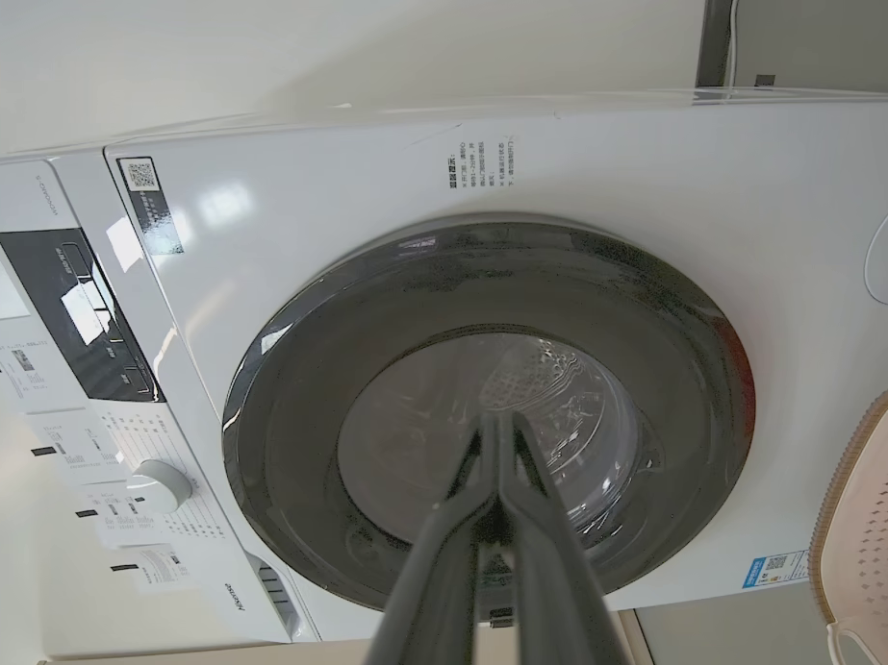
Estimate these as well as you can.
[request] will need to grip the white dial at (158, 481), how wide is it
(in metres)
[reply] about 0.057 metres
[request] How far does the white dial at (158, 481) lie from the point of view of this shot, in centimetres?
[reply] about 47.9 centimetres
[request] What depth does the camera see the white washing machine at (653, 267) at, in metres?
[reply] about 0.351 metres
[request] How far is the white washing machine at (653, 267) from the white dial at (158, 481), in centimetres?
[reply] about 51.5 centimetres
